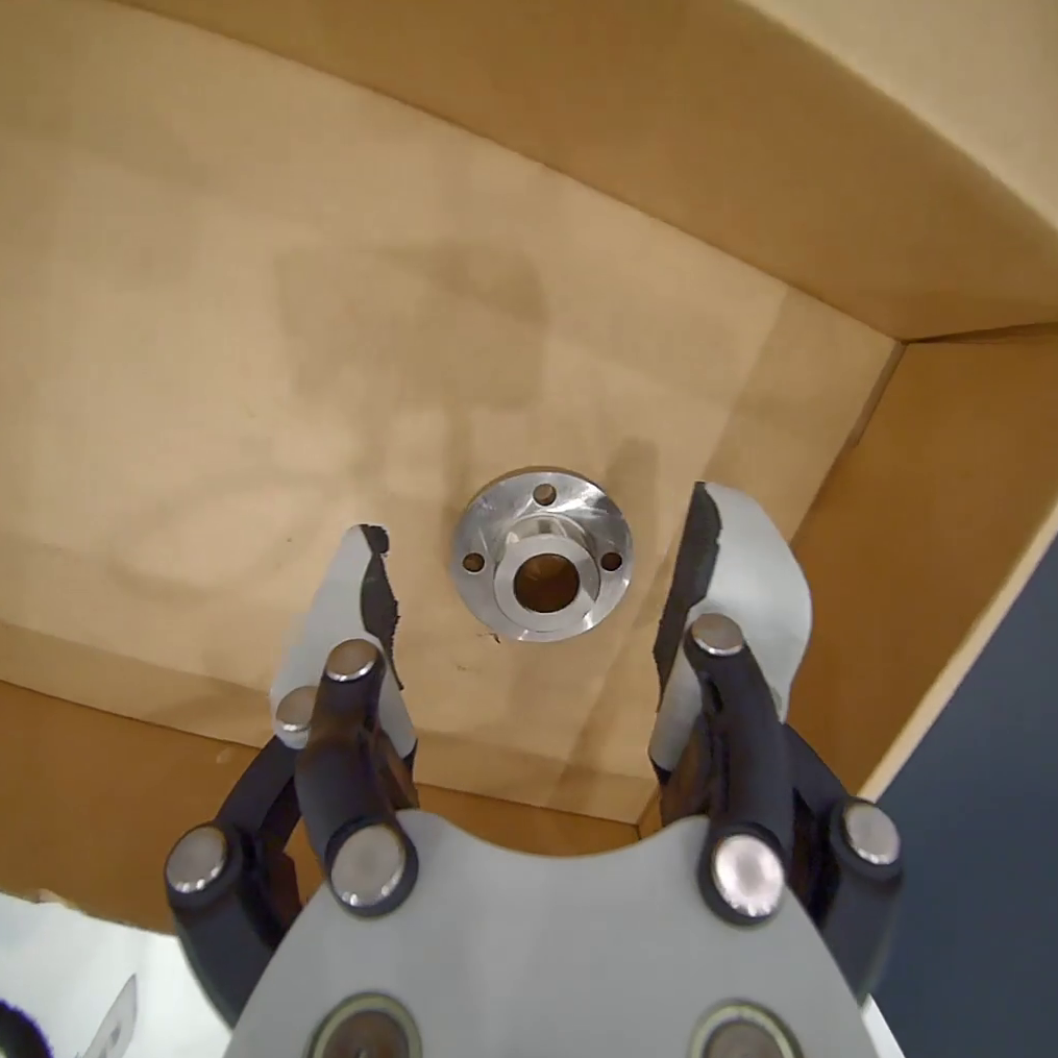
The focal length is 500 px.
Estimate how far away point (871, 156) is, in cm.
8.3
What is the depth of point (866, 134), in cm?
7.9
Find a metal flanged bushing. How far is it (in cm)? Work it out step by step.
Position in the image: (541, 547)
Edges: (451, 556), (632, 556)
Size in the image = 632 - 451 = 181 px
Physical size: about 5.3 cm
Distance from the camera = focal length * physical size / size in the image = 500 * 5.3 / 181 = 14.6 cm
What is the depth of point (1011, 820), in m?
0.587
